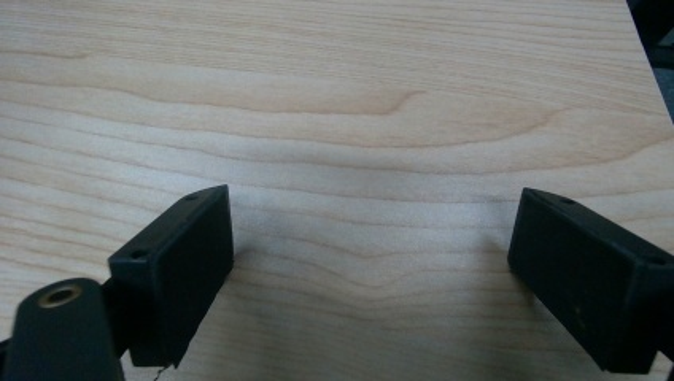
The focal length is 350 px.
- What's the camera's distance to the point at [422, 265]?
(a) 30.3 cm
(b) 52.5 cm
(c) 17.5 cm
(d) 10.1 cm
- d
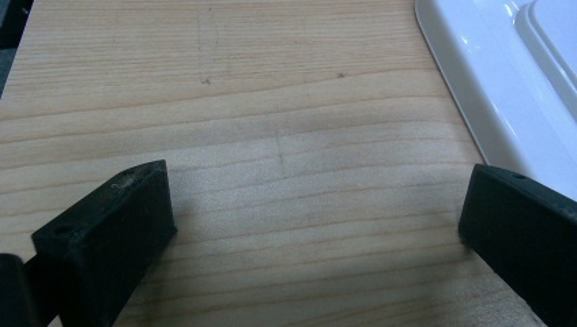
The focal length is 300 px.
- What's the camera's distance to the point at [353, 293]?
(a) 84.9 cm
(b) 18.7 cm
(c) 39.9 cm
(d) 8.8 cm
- d
